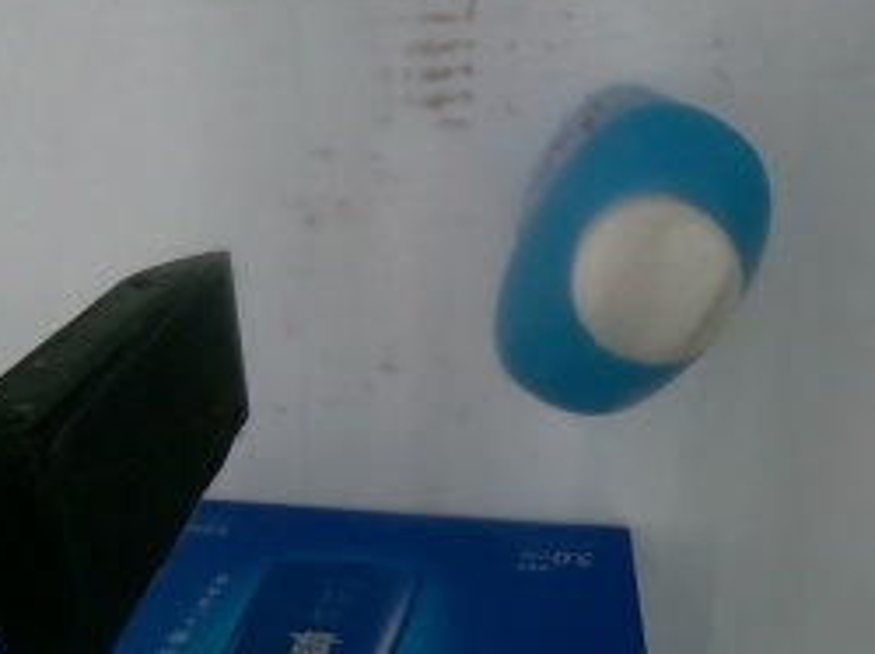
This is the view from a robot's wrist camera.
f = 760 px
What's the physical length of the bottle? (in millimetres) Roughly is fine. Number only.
79
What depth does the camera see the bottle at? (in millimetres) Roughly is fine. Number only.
145
